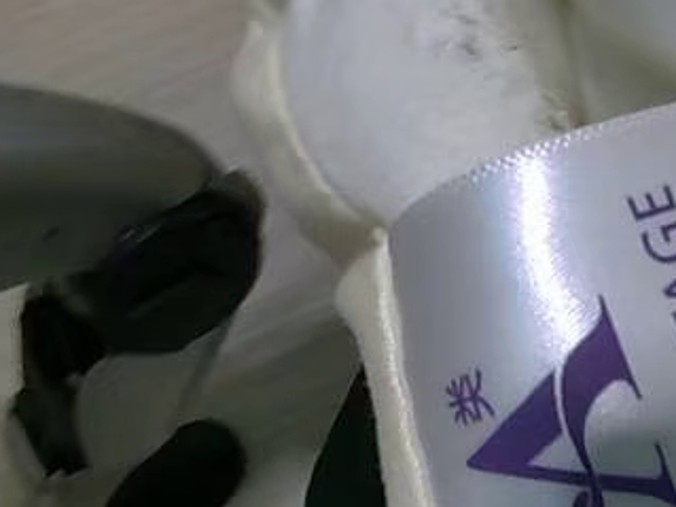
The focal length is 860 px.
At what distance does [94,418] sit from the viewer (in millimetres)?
390

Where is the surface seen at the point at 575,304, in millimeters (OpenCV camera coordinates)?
(17, 4, 62)

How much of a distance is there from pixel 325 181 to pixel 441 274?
2.5 centimetres

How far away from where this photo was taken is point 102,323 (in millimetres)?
344

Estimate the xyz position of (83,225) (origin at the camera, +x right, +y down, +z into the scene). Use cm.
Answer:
(-8.9, -1.0, 31.0)

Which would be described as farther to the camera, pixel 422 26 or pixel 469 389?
pixel 422 26

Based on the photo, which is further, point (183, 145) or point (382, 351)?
point (183, 145)

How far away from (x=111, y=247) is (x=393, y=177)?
0.858ft

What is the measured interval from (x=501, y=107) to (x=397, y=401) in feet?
0.090

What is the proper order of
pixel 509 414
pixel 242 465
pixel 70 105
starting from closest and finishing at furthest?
pixel 509 414
pixel 70 105
pixel 242 465

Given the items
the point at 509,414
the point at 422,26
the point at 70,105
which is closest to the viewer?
the point at 509,414

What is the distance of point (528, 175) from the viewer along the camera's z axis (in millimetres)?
66

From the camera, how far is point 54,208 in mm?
295

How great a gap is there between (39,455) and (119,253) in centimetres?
13.8

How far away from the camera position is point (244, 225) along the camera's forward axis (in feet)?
1.176

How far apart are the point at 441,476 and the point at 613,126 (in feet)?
0.098

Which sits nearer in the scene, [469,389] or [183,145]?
[469,389]

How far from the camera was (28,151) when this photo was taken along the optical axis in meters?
0.279

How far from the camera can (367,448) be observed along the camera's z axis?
7.0 cm

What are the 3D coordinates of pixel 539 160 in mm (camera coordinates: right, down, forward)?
(16, -7, 66)

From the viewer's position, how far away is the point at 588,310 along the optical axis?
0.204 feet

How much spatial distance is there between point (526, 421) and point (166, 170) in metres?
0.279

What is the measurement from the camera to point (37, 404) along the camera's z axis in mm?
390
